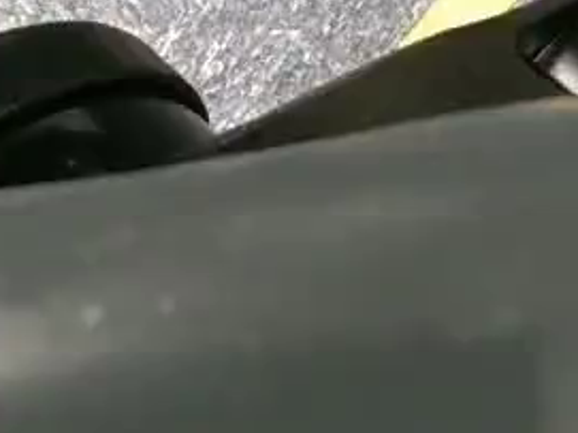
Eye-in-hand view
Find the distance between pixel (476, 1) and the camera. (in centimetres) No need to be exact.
63 cm from the camera.

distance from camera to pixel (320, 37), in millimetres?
689 mm.

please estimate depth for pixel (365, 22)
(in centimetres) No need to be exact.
Maybe 67 cm.

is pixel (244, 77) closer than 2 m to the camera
Yep.

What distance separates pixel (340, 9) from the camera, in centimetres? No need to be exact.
I'd say 68 cm.

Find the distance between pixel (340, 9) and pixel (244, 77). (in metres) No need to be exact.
Around 0.10 m.

